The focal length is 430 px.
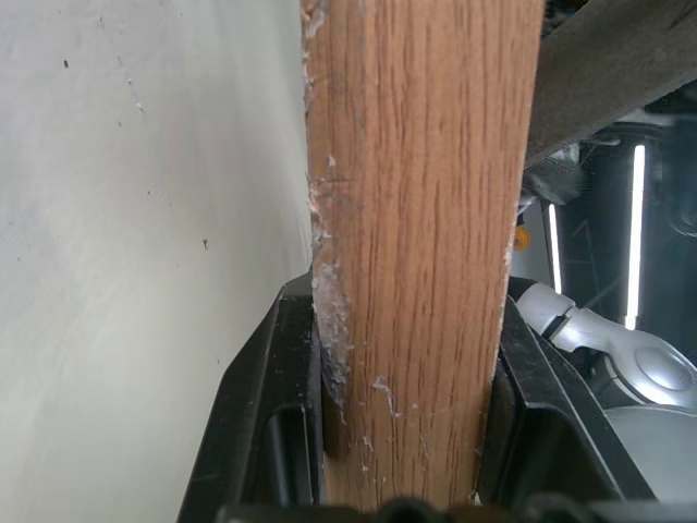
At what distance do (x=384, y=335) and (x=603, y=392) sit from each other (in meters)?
0.32

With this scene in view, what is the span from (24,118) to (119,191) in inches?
1.50

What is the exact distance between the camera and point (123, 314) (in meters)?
0.15

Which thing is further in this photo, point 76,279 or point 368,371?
point 76,279

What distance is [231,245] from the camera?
8.99 inches

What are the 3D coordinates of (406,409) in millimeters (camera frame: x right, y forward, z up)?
(9, 65, -22)

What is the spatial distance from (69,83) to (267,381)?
12.4cm

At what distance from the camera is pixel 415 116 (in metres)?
0.05

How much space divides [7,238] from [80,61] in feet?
0.21

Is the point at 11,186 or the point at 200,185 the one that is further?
the point at 200,185

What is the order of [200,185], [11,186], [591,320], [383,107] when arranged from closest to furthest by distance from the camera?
[383,107], [11,186], [200,185], [591,320]

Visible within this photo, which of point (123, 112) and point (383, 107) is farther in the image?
point (123, 112)

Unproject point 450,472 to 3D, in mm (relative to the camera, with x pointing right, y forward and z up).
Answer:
(16, 69, -34)

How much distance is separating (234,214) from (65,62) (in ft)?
0.37

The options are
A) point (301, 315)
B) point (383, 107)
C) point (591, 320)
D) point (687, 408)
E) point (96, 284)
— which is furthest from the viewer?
point (591, 320)

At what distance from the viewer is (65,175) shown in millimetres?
129

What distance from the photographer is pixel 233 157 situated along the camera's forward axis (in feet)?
0.77

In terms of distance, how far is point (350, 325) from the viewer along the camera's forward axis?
60mm

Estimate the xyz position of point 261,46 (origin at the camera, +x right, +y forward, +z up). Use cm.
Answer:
(-5.7, 28.1, 14.3)

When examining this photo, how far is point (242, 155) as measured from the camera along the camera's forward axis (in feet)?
0.80

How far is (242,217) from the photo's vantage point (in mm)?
241

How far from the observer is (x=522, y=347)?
68 millimetres
